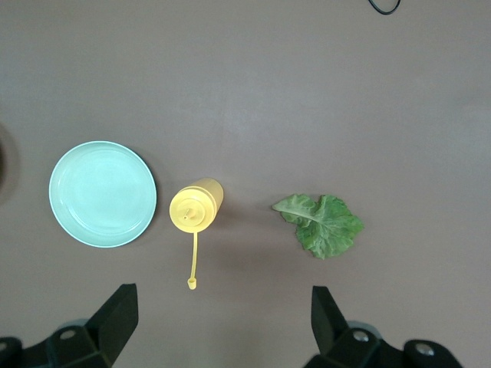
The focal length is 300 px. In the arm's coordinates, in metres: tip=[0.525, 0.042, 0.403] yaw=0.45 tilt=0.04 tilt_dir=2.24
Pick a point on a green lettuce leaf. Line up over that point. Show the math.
Green lettuce leaf: at (321, 223)
Going straight down, the gripper lands at: (241, 199)
Offset right in the picture ≈ 0.150 m
Offset up in the picture ≈ -0.044 m
Picture right, in the arm's axes = (cos(yaw), sin(yaw)) = (cos(0.45), sin(0.45)) = (0.900, 0.435)
Picture up, in the arm's axes = (-sin(yaw), cos(yaw)) = (-0.435, 0.900)
Move = offset right · picture right + offset up · picture up = 0.150 · (0.900, 0.435) + (-0.044) · (-0.435, 0.900) = (0.154, 0.026) m
New position = tip + move = (0.525, 0.042) + (0.154, 0.026) = (0.679, 0.068) m
Distance to move = √(0.154² + 0.026²) = 0.156 m
Lined up already (within 0.02 m)? 0.156 ≥ 0.02, so no
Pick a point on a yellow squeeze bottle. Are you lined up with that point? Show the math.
Yellow squeeze bottle: at (197, 205)
Going straight down, the gripper lands at: (241, 199)
Offset right in the picture ≈ -0.055 m
Offset up in the picture ≈ 0.014 m (as if seen from straight overhead; perspective puts the point's pixel below the landing spot)
Picture right, in the arm's axes = (cos(yaw), sin(yaw)) = (cos(0.45), sin(0.45)) = (0.900, 0.435)
Picture up, in the arm's axes = (-sin(yaw), cos(yaw)) = (-0.435, 0.900)
Move = offset right · picture right + offset up · picture up = -0.055 · (0.900, 0.435) + 0.014 · (-0.435, 0.900) = (-0.056, -0.011) m
New position = tip + move = (0.525, 0.042) + (-0.056, -0.011) = (0.469, 0.031) m
Distance to move = √((-0.056)² + (-0.011)²) = 0.057 m
Lined up (within 0.02 m)? 0.057 ≥ 0.02, so no
